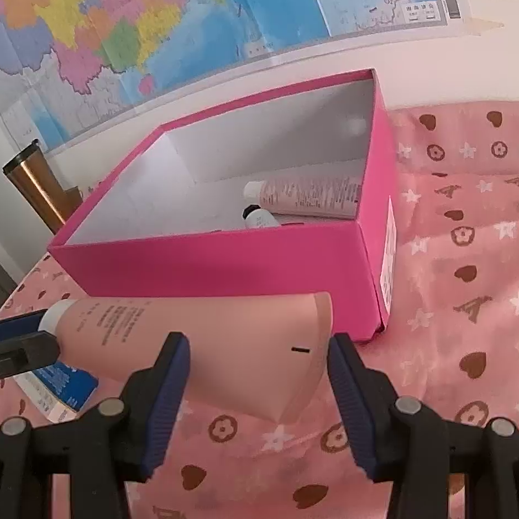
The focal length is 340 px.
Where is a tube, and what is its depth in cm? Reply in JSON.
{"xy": [325, 197], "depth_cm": 30.6}
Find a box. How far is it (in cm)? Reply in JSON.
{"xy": [141, 204], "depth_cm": 40.0}
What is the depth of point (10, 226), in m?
1.05
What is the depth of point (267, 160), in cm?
41.9
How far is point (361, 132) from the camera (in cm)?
34.5
